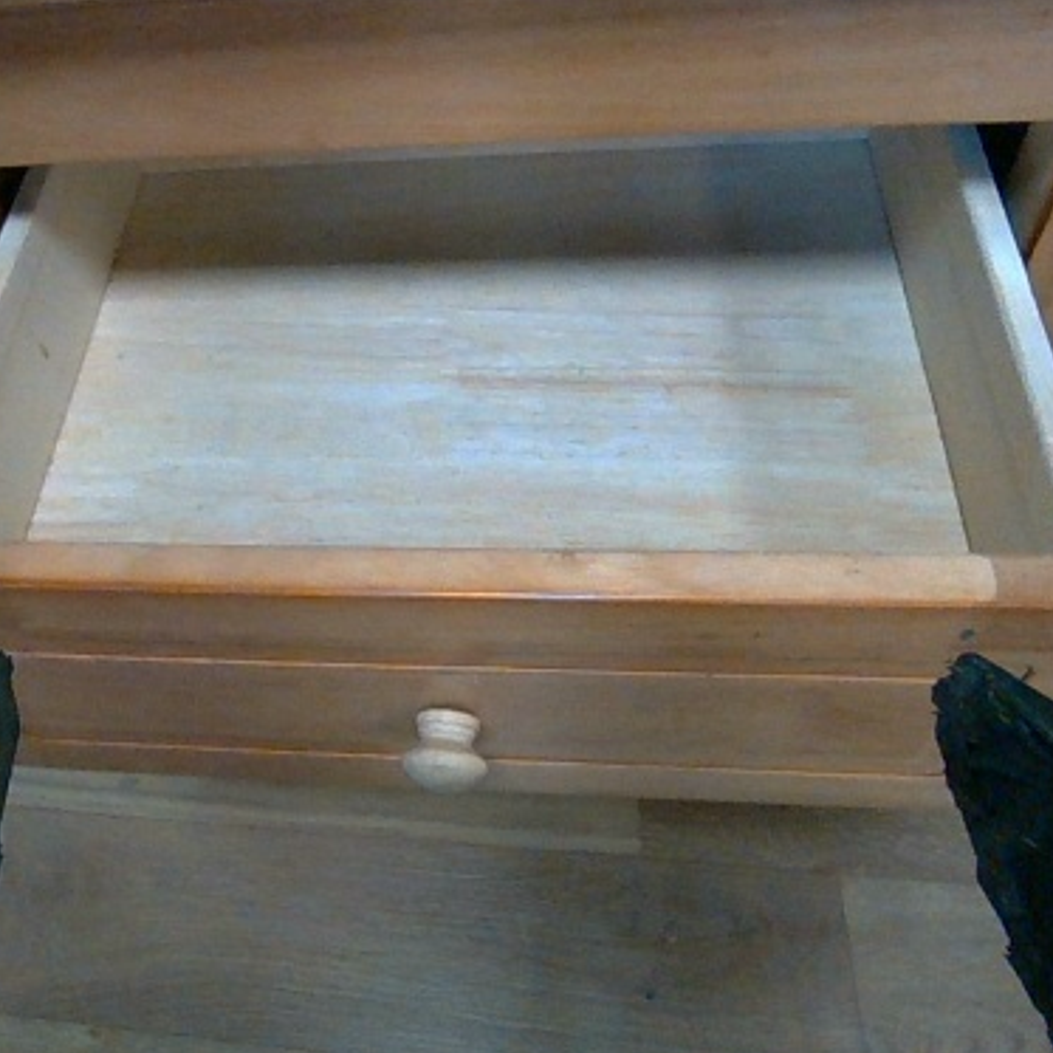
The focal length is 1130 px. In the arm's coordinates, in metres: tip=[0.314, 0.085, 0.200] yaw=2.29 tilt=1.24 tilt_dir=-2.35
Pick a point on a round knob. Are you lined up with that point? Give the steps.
Round knob: pixel (447, 766)
Going straight down, the gripper lands: below the picture
Offset right in the picture ≈ -0.021 m
Offset up in the picture ≈ 0.084 m
Picture right, in the arm's axes = (cos(yaw), sin(yaw)) = (cos(2.29), sin(2.29)) = (-0.659, 0.752)
Picture up, in the arm's axes = (-sin(yaw), cos(yaw)) = (-0.752, -0.659)
Move = offset right · picture right + offset up · picture up = -0.021 · (-0.659, 0.752) + 0.084 · (-0.752, -0.659) = (-0.049, -0.071) m
Target = tip + move = (0.314, 0.085) + (-0.049, -0.071) = (0.265, 0.014) m
Distance to move = √((-0.049)² + (-0.071)²) = 0.086 m
Lined up (within 0.02 m)? 0.086 ≥ 0.02, so no
